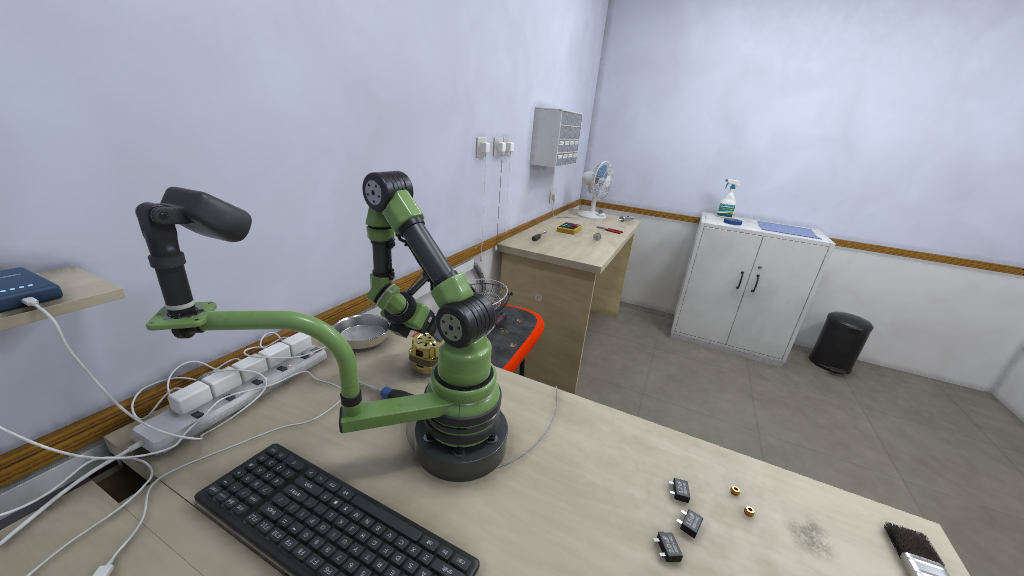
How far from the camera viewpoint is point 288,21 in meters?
0.855

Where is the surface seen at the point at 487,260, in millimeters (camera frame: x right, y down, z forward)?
(-128, -144, 2012)

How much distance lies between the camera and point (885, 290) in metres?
2.646

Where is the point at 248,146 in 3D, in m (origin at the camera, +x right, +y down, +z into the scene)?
(-0.578, -0.311, 0.842)

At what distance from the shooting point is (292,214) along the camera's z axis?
973mm

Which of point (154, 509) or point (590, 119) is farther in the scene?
point (590, 119)

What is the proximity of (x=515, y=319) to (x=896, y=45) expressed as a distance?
110.71 inches

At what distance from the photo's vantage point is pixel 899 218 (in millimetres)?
2500

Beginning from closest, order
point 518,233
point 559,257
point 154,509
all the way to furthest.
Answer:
point 154,509 < point 559,257 < point 518,233

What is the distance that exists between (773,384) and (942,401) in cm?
106.7

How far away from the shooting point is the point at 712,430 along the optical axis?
2.035 m

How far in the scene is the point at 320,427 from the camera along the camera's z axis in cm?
76.6

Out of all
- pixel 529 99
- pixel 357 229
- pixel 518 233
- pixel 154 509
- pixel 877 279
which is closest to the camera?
pixel 154 509

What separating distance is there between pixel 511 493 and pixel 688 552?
0.943ft

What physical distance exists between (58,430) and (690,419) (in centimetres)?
232.3

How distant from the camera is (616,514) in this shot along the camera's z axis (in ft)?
2.108

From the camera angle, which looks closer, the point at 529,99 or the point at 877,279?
the point at 529,99

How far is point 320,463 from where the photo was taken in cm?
68.8

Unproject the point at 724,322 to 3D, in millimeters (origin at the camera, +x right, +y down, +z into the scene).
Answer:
(1511, 245, 2728)

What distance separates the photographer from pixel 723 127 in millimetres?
2752

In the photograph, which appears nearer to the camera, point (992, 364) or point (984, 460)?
point (984, 460)

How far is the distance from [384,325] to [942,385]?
368.3 cm

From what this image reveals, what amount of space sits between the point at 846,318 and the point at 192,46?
11.381 ft
